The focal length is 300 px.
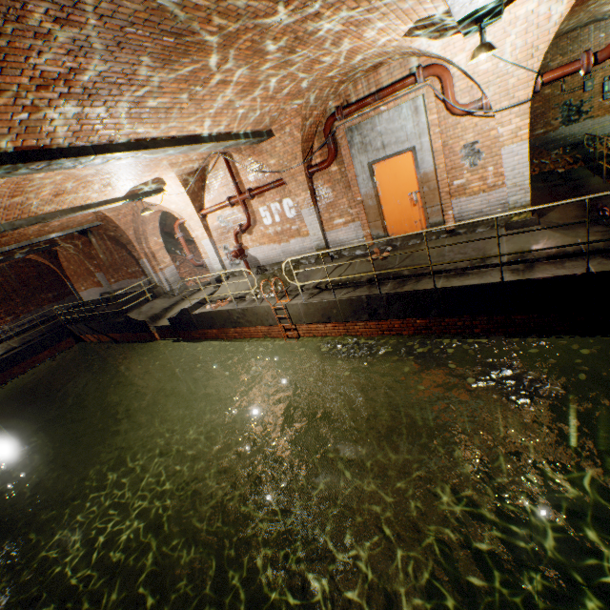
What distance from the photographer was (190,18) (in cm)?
303

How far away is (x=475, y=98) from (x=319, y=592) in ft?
37.8

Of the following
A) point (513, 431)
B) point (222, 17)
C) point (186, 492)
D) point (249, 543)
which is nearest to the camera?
point (222, 17)

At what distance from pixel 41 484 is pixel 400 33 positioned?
20893 mm

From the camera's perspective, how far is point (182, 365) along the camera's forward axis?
14.5 metres

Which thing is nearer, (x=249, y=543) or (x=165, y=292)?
(x=249, y=543)

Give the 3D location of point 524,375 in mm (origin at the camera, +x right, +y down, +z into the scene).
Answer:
(4817, 1536, 6688)

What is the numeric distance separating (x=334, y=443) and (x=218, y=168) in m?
10.1

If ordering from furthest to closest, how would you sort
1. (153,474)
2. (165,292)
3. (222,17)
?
(165,292) → (153,474) → (222,17)

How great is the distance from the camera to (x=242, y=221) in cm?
1126

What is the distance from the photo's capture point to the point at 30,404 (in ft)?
55.6

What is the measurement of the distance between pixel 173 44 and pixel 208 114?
212 cm

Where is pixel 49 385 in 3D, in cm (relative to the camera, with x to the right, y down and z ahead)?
(-1481, 466, 1766)

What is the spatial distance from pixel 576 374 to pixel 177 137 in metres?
9.00

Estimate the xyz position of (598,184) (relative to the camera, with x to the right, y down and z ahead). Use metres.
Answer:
(9.06, -3.73, 9.43)

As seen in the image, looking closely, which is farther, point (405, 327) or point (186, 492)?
point (186, 492)

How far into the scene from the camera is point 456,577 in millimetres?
6340

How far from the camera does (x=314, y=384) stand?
32.7ft

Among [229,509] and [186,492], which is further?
[186,492]

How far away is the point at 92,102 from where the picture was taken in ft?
12.0

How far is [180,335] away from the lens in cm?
1283

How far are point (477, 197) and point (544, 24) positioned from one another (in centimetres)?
313

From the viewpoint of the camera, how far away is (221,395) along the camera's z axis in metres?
13.6
